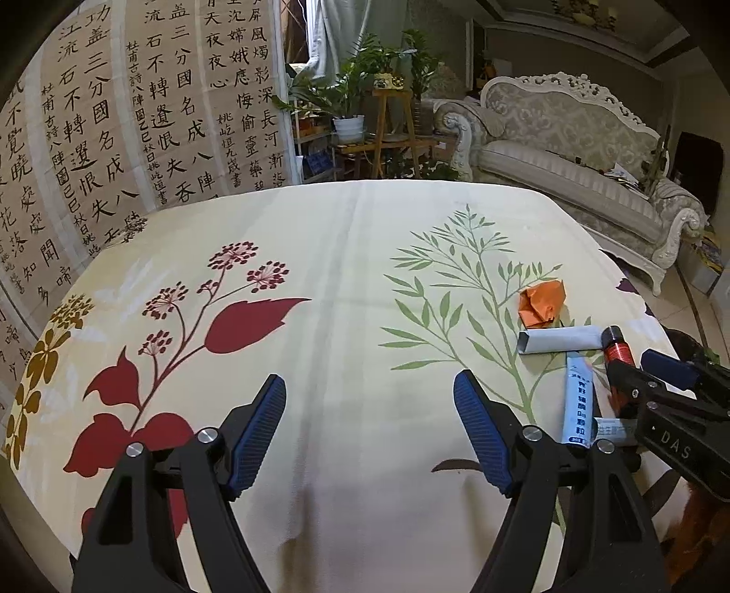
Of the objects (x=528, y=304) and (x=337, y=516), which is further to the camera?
(x=528, y=304)

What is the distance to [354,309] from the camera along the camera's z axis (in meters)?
0.206

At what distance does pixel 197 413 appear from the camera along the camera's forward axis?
144mm

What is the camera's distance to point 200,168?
766mm

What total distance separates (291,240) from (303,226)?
3.0cm

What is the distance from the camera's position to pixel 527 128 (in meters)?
1.558

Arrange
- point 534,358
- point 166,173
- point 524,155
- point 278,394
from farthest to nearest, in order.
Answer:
point 524,155
point 166,173
point 534,358
point 278,394

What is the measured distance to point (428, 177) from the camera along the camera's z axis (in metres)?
1.493

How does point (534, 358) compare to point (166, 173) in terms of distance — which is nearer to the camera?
point (534, 358)

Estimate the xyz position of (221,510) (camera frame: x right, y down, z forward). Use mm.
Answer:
(-34, 46, 44)

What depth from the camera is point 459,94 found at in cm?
292.7

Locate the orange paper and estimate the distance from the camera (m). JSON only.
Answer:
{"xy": [540, 303], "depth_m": 0.185}

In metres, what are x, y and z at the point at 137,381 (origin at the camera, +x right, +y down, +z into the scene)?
(-0.180, 0.058, 0.156)

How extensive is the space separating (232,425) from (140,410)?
0.455 feet

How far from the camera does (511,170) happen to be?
1.359 meters

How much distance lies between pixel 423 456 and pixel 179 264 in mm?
311

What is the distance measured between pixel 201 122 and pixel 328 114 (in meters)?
0.718

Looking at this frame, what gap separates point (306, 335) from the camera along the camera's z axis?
190 millimetres
